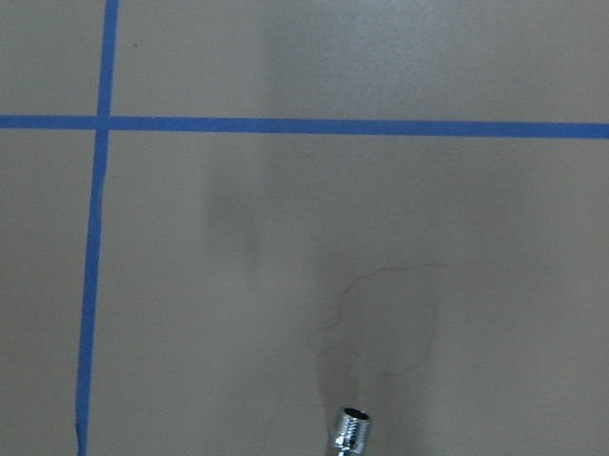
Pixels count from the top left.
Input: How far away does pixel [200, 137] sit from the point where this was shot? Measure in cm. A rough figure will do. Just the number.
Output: 31
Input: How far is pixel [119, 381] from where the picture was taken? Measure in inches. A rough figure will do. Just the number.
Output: 12
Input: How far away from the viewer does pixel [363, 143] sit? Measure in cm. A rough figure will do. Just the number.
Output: 29
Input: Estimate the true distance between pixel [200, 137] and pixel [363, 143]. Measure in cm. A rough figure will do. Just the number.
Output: 11
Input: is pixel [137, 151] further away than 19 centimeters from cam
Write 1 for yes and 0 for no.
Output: 1
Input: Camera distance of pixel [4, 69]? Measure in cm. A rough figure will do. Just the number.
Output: 32
